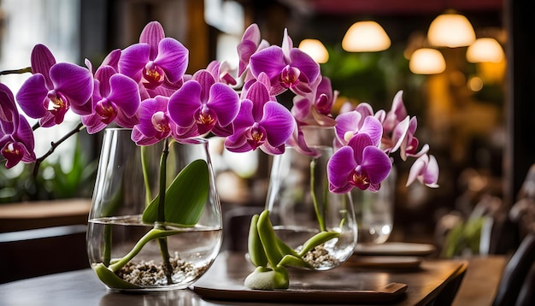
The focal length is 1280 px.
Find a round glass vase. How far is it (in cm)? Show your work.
Pixel: (149, 219)
Edges: (150, 289), (155, 144)
Size in pixels = √((155 - 150)² + (289 - 144)²) = 145 px
Real size ≈ 20.0 cm
Depth = focal length × real size / size in pixels = 1280 × 20.0 / 145 = 176.6 cm
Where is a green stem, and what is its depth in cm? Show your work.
Pixel: (162, 212)
Edges: (164, 140), (167, 282)
Size in pixels = √((167 - 164)² + (282 - 140)²) = 142 px
Real size ≈ 19.3 cm
Depth = focal length × real size / size in pixels = 1280 × 19.3 / 142 = 174.0 cm
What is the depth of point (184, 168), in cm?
177.3
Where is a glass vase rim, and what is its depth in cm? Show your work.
Pixel: (180, 141)
Edges: (104, 128), (208, 143)
Size in pixels = √((208 - 104)² + (143 - 128)²) = 105 px
Real size ≈ 14.6 cm
Depth = focal length × real size / size in pixels = 1280 × 14.6 / 105 = 178.0 cm
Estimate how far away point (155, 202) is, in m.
1.747
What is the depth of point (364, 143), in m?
1.729
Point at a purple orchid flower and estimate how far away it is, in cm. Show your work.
Pixel: (55, 89)
Edges: (27, 79), (91, 104)
Size in pixels = √((91 - 27)² + (104 - 79)²) = 69 px
Real size ≈ 8.8 cm
Depth = focal length × real size / size in pixels = 1280 × 8.8 / 69 = 163.2 cm
